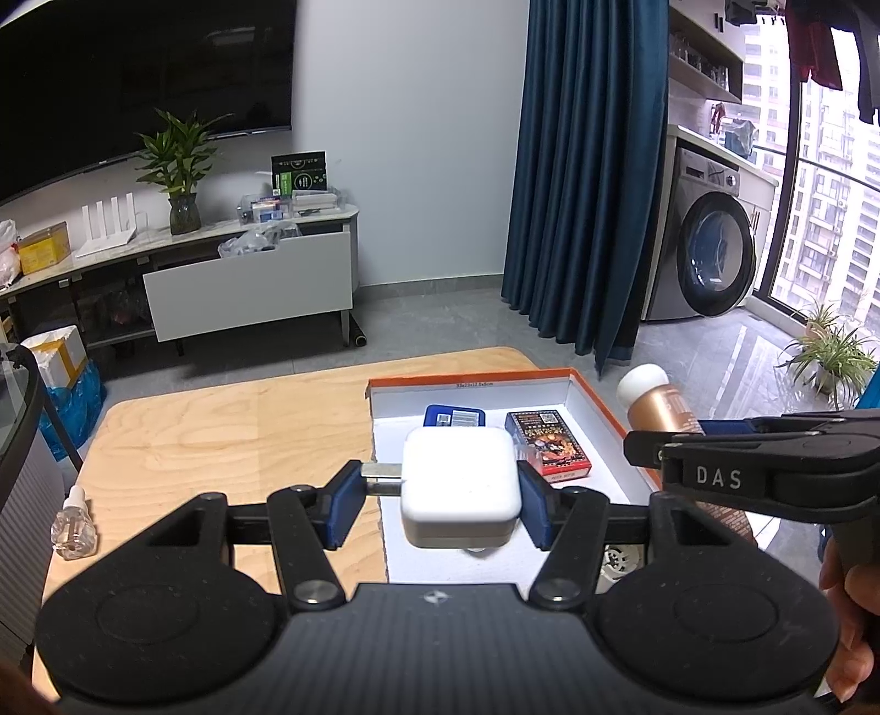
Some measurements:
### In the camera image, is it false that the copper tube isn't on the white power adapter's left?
no

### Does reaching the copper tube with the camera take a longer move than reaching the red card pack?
no

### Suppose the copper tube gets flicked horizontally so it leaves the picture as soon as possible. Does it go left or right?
right

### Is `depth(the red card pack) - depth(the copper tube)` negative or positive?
positive

